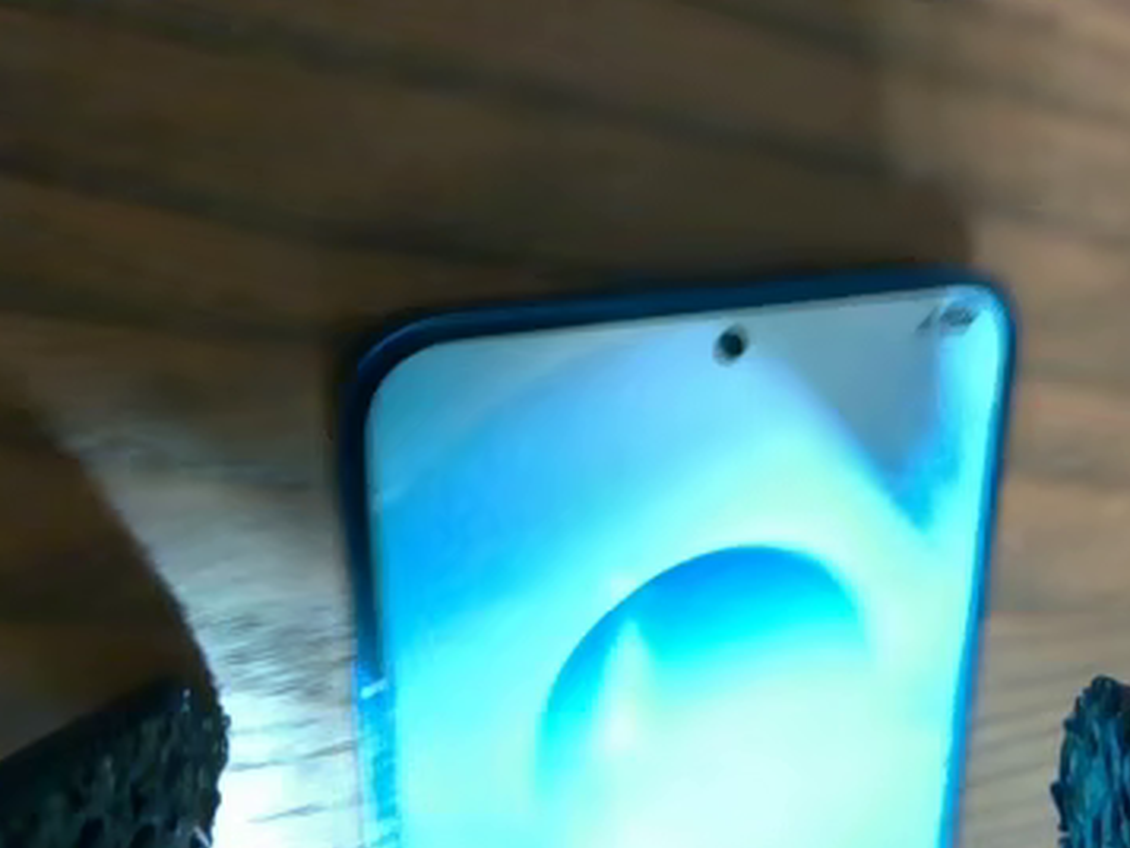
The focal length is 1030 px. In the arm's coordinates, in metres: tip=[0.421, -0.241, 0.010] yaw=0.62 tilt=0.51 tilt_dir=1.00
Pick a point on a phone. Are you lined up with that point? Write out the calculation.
Phone: pixel (669, 476)
Going straight down, the gripper lands at: (579, 669)
Error right in the image ≈ 0.009 m
Error up in the image ≈ 0.019 m
Image right, in the arm's axes = (cos(yaw), sin(yaw)) = (cos(0.62), sin(0.62)) = (0.814, 0.581)
Image up, in the arm's axes = (-sin(yaw), cos(yaw)) = (-0.581, 0.814)
Move = error right × image right + error up × image up = 0.009 × (0.814, 0.581) + 0.019 × (-0.581, 0.814) = (-0.004, 0.021) m
Target = tip + move = (0.421, -0.241) + (-0.004, 0.021) = (0.417, -0.220) m
Distance to move = √((-0.004)² + 0.021²) = 0.021 m
Lined up (within 0.02 m)? 0.021 ≥ 0.02, so no
